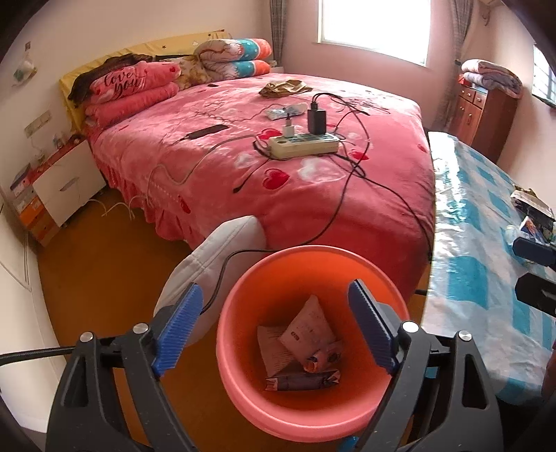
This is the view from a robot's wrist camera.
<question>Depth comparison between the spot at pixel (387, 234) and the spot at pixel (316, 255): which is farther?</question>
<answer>the spot at pixel (387, 234)</answer>
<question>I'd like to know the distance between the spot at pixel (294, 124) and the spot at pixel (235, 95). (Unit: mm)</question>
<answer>600 mm</answer>
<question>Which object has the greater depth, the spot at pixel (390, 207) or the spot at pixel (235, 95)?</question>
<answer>the spot at pixel (235, 95)</answer>
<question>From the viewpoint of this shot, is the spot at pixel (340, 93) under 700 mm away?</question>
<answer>no</answer>
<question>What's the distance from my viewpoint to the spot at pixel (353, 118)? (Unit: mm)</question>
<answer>681 mm</answer>
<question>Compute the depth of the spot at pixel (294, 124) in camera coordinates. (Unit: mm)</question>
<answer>636 mm</answer>
